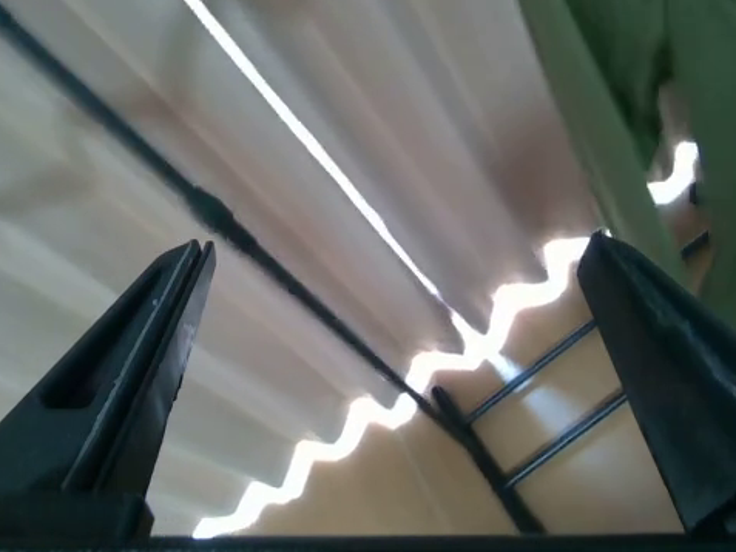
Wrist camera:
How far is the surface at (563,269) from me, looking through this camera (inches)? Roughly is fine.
Around 47 in.
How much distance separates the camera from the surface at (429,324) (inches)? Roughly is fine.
Around 44 in.
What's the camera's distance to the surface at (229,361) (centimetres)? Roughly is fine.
Around 96 cm.
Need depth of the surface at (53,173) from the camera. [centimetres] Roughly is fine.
Around 69 cm.
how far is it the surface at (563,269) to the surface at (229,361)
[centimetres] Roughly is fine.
Around 78 cm.
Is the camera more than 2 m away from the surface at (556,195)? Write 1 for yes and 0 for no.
0
